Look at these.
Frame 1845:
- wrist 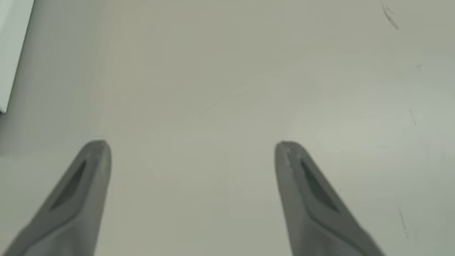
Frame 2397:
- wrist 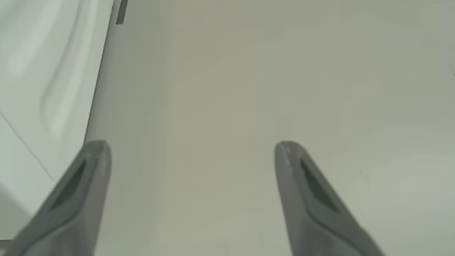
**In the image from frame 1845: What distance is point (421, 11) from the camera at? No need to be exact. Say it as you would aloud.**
Five hundred eighty-four millimetres

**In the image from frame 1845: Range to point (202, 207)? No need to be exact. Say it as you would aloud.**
Four hundred twenty-nine millimetres

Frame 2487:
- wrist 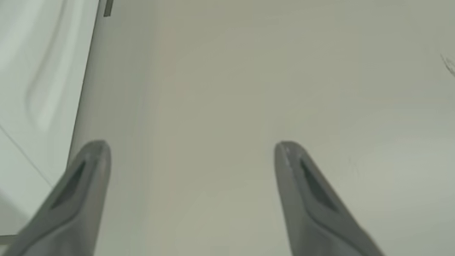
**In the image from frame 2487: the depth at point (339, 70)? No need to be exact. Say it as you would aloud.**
Five hundred sixty-seven millimetres

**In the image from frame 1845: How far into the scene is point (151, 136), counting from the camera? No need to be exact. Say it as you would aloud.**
Four hundred sixty-nine millimetres

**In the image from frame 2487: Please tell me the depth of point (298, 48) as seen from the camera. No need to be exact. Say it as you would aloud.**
Six hundred three millimetres

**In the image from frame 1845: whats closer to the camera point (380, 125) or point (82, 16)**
Point (380, 125)

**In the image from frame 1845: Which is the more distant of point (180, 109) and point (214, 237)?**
Point (180, 109)

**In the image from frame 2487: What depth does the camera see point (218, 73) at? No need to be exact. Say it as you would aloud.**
Five hundred ninety-two millimetres

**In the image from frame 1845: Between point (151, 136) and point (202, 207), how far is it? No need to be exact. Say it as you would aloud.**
One hundred two millimetres

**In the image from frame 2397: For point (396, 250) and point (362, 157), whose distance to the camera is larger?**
Point (362, 157)

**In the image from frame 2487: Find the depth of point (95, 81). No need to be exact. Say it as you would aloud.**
Six hundred fourteen millimetres

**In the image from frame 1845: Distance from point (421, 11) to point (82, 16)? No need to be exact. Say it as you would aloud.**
Four hundred fifty-two millimetres

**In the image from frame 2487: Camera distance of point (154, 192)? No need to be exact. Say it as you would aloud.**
Four hundred seventy-seven millimetres

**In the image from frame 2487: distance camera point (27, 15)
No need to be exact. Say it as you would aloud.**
Four hundred twenty-four millimetres

